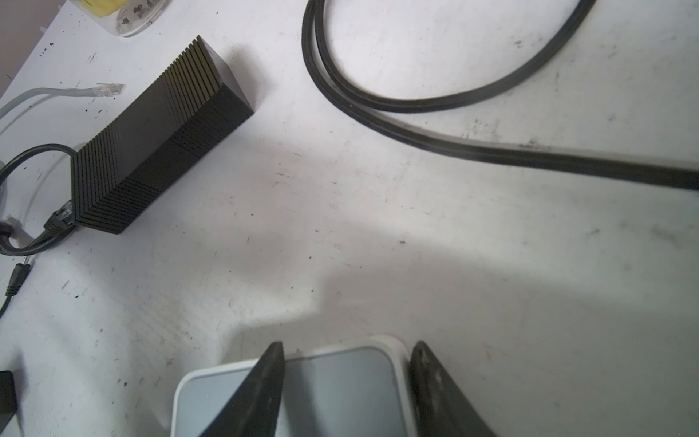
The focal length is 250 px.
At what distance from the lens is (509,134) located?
11.5 centimetres

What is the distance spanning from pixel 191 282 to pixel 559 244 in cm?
19.3

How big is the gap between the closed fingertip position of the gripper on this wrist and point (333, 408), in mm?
16

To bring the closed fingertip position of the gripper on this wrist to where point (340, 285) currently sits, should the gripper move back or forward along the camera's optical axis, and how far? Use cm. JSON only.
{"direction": "forward", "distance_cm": 2.7}

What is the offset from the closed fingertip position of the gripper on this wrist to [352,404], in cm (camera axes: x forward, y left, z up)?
(-0.9, -0.2, -1.1)

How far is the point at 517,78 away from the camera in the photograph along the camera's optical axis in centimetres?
11.7

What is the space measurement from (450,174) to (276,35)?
175mm

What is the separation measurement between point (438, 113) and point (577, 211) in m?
0.073

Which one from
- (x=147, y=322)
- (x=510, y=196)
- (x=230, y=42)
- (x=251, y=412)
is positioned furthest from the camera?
(x=230, y=42)

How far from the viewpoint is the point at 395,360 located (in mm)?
86

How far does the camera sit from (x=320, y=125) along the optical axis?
15.4 centimetres

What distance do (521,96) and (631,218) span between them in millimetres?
65

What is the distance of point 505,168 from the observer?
111 mm

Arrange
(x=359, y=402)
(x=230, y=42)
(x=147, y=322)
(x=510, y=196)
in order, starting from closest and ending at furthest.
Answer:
(x=359, y=402)
(x=510, y=196)
(x=147, y=322)
(x=230, y=42)

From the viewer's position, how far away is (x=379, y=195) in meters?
0.128

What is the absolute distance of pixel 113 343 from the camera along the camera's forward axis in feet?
0.527

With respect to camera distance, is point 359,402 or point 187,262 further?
point 187,262

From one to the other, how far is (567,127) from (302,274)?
13.9cm

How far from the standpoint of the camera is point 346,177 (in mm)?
138

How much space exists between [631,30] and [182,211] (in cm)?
26.5

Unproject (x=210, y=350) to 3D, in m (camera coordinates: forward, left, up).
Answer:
(0.135, 0.077, -0.070)

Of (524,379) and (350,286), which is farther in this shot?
(350,286)

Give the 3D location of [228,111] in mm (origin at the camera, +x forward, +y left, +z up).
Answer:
(167, 83, 66)

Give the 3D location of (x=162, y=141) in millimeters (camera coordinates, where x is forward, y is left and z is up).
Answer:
(160, 123, 45)

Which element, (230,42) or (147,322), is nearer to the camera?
(147,322)

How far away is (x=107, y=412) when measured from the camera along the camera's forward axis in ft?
0.480

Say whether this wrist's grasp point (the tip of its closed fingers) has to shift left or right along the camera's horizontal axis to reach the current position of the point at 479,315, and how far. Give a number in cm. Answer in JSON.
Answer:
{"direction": "right", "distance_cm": 5.3}
